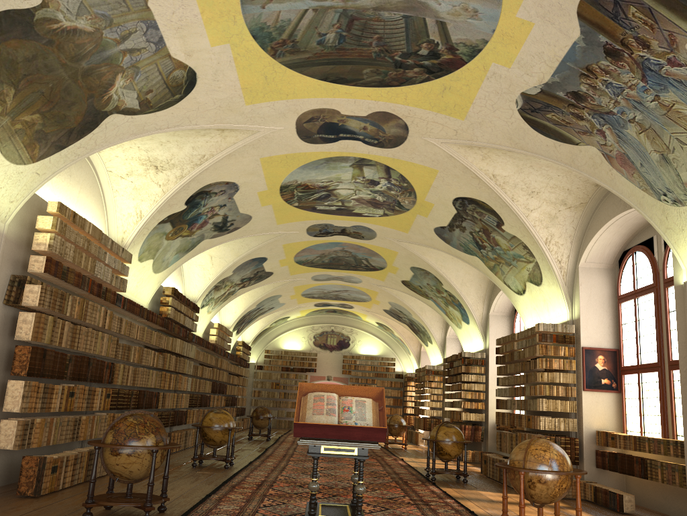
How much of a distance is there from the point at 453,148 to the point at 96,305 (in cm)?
811

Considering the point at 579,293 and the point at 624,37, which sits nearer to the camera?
the point at 624,37

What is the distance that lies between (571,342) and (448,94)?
664 cm

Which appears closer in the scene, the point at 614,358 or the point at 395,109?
the point at 395,109

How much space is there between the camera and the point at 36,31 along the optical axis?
7609 millimetres

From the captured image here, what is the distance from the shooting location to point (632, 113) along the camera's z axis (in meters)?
8.92

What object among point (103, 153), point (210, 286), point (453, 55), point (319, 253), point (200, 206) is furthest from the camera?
point (319, 253)

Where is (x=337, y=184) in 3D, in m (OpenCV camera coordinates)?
(-0.17, -2.31, 16.13)

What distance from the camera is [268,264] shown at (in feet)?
77.7

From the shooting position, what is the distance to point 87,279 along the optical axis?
37.8 feet

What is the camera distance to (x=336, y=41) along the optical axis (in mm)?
9759

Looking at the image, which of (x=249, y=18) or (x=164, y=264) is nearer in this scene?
(x=249, y=18)

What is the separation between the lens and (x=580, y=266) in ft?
46.6

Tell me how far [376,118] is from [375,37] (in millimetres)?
2744

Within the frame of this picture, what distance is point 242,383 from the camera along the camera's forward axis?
34.1 meters

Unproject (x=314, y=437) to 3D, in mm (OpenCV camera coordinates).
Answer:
(-385, 2254, 8033)

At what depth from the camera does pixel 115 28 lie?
27.2 ft

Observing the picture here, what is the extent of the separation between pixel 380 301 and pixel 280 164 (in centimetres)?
1765

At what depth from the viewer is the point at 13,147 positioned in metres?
8.84

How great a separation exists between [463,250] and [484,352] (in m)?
5.51

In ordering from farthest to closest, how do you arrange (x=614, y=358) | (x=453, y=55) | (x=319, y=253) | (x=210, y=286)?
1. (x=319, y=253)
2. (x=210, y=286)
3. (x=614, y=358)
4. (x=453, y=55)

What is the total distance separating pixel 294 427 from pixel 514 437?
913 cm

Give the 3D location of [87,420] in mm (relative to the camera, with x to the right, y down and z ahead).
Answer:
(-5129, 3008, 11919)
